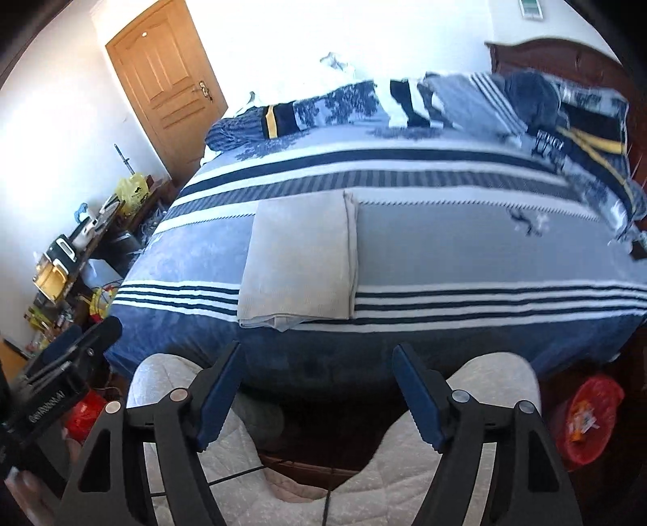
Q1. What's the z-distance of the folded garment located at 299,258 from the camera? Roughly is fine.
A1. 47 centimetres.

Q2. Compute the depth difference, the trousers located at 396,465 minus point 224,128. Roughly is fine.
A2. -82 centimetres.

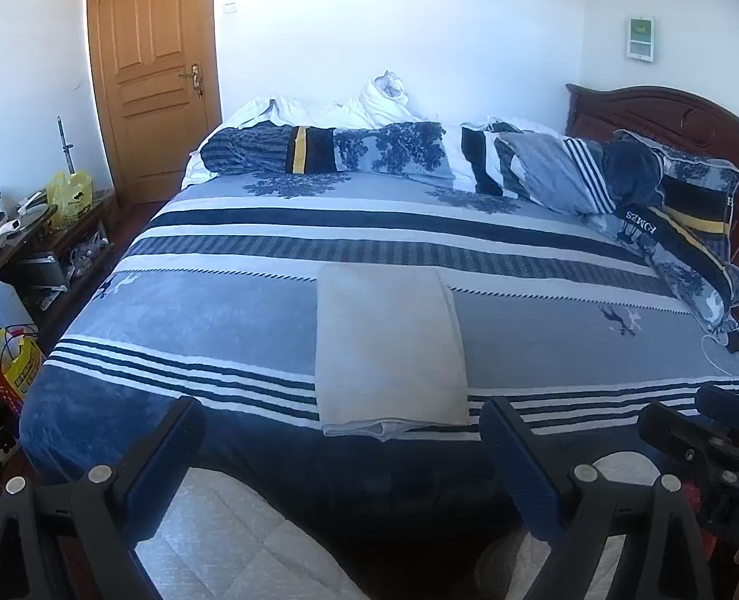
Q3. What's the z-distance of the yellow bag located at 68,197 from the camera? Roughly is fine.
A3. 109 centimetres.

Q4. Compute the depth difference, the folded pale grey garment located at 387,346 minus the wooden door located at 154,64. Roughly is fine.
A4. -103 centimetres.

